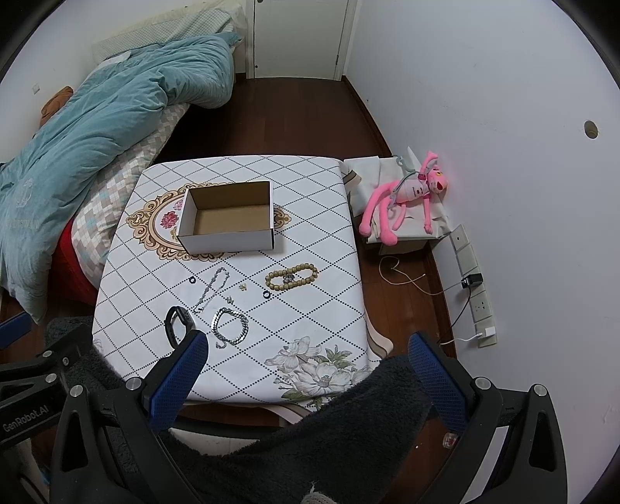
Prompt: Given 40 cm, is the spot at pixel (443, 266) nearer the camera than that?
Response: no

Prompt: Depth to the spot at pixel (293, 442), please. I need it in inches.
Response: 11.3 in

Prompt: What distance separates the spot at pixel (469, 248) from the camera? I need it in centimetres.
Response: 70.6 cm

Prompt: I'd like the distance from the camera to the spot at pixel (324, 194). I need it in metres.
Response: 0.550 m

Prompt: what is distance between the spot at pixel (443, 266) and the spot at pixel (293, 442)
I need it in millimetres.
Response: 860 mm

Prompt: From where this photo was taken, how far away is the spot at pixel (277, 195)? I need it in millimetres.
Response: 537 mm

